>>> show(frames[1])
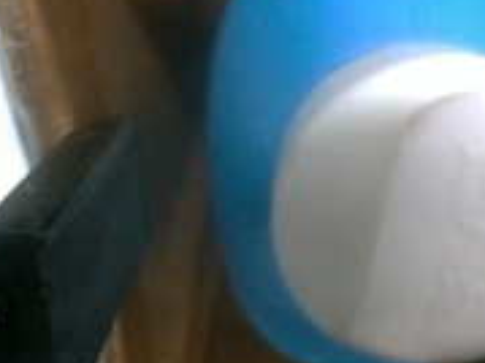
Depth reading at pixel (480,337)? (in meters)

0.064

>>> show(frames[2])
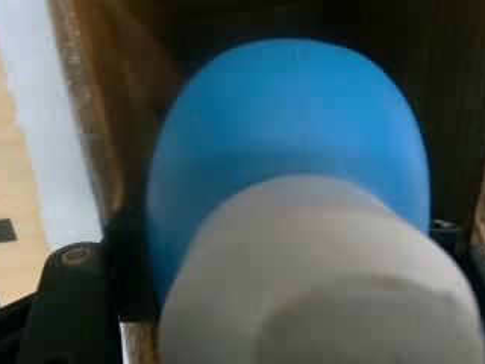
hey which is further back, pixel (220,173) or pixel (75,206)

pixel (75,206)

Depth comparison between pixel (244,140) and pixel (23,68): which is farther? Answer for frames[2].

pixel (23,68)

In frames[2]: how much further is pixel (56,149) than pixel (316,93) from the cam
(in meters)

0.175

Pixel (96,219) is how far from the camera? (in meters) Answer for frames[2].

0.266

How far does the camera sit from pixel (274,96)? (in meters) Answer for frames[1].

0.071

